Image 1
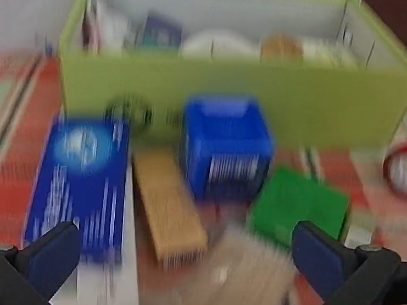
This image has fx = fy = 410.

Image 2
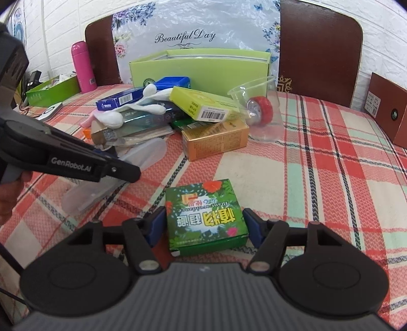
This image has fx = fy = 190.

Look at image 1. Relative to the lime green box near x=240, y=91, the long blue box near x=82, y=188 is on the left in the image.
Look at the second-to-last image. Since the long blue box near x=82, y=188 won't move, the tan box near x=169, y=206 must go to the left in the image to meet it.
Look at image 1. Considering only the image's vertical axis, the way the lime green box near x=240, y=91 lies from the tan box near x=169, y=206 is up.
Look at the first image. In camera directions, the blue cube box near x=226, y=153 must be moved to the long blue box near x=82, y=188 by 0.088 m to the left, 0.021 m down and 0.015 m back.
